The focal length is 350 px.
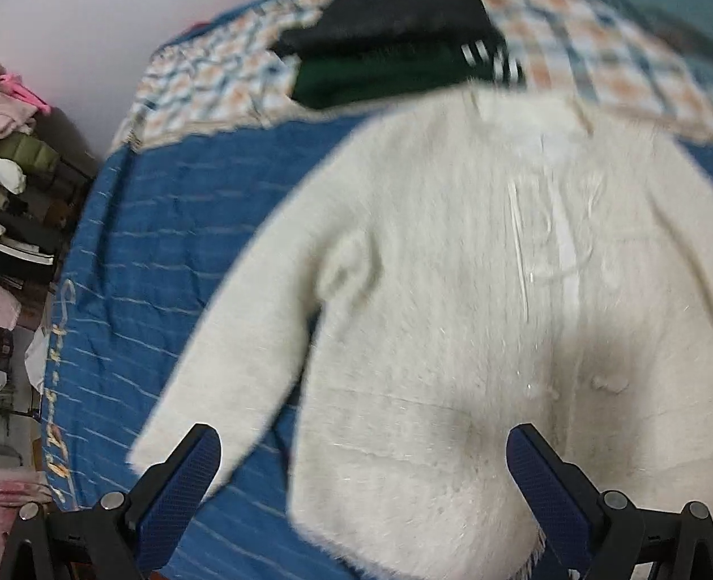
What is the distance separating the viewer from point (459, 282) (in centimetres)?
30.8

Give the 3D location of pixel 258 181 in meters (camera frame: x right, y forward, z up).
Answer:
(-0.132, 0.449, 0.150)

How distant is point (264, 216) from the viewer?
42.2 cm

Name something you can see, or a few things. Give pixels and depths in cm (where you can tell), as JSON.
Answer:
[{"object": "bed", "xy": [144, 256], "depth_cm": 48.4}, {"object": "plain pale wall", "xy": [104, 7]}, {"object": "checked blanket", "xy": [556, 24]}]

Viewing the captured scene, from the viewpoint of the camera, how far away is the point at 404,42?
35.7 centimetres

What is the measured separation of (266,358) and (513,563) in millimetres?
300

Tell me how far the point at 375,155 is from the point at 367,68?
0.17 meters

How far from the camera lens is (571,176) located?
11.40 inches

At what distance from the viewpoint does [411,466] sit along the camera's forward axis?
0.27 metres

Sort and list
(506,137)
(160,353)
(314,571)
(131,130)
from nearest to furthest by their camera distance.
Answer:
(314,571)
(506,137)
(160,353)
(131,130)

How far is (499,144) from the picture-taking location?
1.047ft

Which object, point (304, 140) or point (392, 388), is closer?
point (392, 388)

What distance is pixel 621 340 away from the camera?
0.795ft

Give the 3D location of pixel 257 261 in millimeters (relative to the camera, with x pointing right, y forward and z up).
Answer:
(-105, 363, 31)

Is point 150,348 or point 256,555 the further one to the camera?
point 150,348

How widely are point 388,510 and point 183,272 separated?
1.270ft

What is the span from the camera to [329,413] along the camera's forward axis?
0.30m

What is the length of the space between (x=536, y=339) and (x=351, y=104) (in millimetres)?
389
